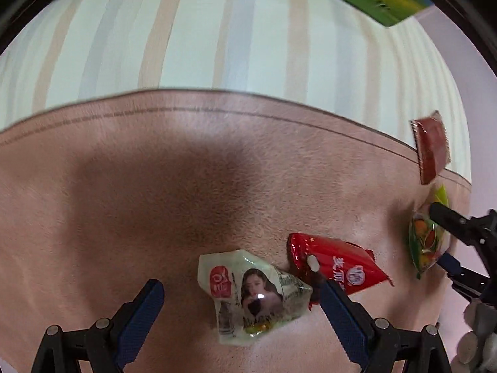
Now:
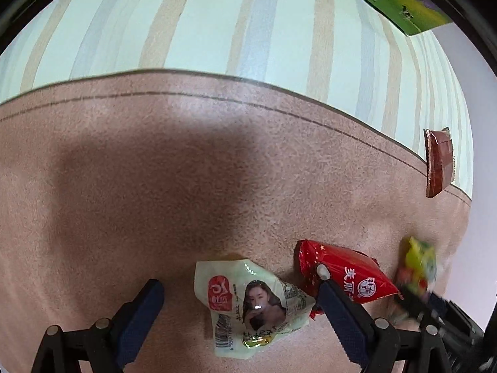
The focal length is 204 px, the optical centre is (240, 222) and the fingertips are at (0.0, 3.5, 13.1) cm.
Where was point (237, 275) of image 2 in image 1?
[235, 264]
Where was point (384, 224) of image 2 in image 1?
[377, 212]
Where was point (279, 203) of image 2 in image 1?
[270, 197]
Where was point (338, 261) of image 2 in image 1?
[327, 251]
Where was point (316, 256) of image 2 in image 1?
[306, 247]
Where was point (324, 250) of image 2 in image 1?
[314, 241]
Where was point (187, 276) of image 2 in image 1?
[192, 268]
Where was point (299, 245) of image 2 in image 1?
[290, 237]
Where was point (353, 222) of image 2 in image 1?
[345, 212]
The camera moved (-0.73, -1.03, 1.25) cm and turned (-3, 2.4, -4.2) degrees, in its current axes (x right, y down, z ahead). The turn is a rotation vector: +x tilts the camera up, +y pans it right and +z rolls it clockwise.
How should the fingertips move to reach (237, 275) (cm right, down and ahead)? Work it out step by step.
Same point in image 1: (235, 264)
Lens distortion: small
Without the rotation = (235, 264) rotated by (3, -2.4, 4.2) degrees = (224, 252)
Parallax in y = 252 - 275 = -23 px
Pixels from centre = 252 - 222 = 30 px
Depth = (focal length * move down - pixels from centre * move ahead) / parallax = (204 * (-1.03) - 30 * 1.25) / (-23) = (-210.12 - 37.5) / (-23) = -247.62 / (-23) = 10.8 cm
Right of the camera = (x - centre x) * depth / focal length = (237 - 240) * 10.8 / 204 = -0.2 cm
Down from the camera = (y - centre y) * depth / focal length = (275 - 222) * 10.8 / 204 = 2.8 cm
From the fingertips = (right, down, depth) - fingertips = (-0.2, 2.8, 10.8) - (0.0, 3.5, 13.1) = (-0.2, -0.7, -2.3) cm
If I closed now, would that point be between the fingertips? maybe
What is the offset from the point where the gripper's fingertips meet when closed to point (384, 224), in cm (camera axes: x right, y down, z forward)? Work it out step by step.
Same point in image 1: (377, 212)
Lens distortion: too large to triangulate
Estimated depth: about 14.2 cm
Right of the camera: about 12.2 cm
Down from the camera: about 0.1 cm
From the fingertips = (right, down, depth) - fingertips = (12.2, 0.1, 14.2) - (0.0, 3.5, 13.1) = (12.2, -3.4, 1.1) cm
If I closed now, would that point be between the fingertips? no
